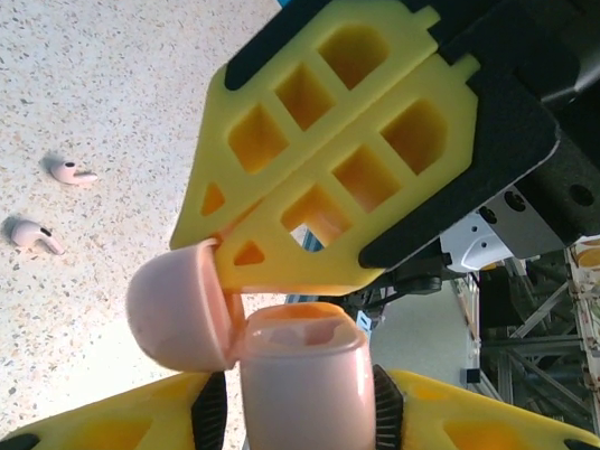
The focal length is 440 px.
1. If the camera focused exactly on the pink earbuds at pixel [69, 171], would the lid be blurred because it lies in front of the focus or behind the focus? Answer in JSON.
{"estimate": "in front of the focus"}
2. If the pink earbuds at pixel [69, 171] and the lid swapped places, on which side of the pink earbuds at pixel [69, 171] would the lid then be in the image, left or right? Answer in JSON.
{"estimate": "left"}
3. Would the camera flash's light be stronger by the time it reached the lid than at the pink earbuds at pixel [69, 171]? Answer in JSON.
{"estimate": "yes"}
4. If you sort the pink earbuds at pixel [69, 171] and the lid by x ascending, which is at index 0, the pink earbuds at pixel [69, 171] or the lid? Answer in JSON.
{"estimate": "the pink earbuds"}
